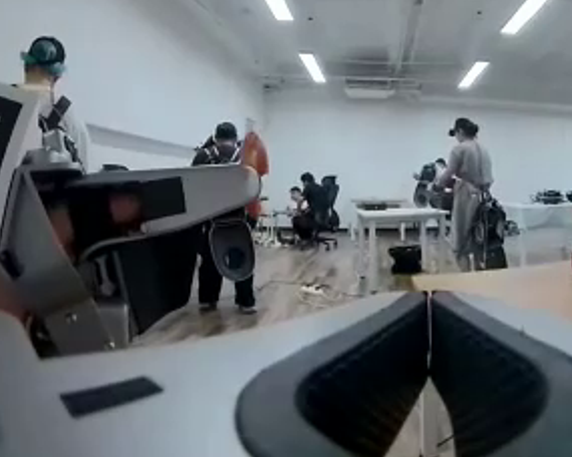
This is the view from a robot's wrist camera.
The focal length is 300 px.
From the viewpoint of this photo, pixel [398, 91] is five hundred sixteen centimetres away.
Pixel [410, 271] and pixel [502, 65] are four hundred sixty-one centimetres apart.
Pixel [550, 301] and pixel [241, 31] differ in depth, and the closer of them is pixel [550, 301].
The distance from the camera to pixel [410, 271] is three hundred fifty-one centimetres.
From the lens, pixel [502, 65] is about four hundred twenty-eight centimetres away.
